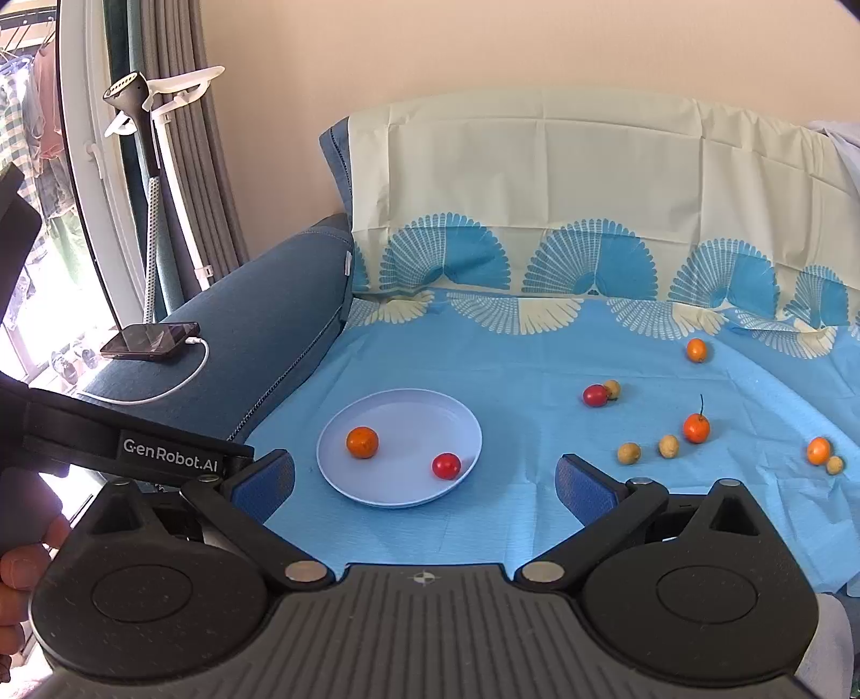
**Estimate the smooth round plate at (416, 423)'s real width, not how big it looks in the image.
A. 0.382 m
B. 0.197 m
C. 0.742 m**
B

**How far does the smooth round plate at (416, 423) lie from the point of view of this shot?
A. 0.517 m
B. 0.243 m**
A

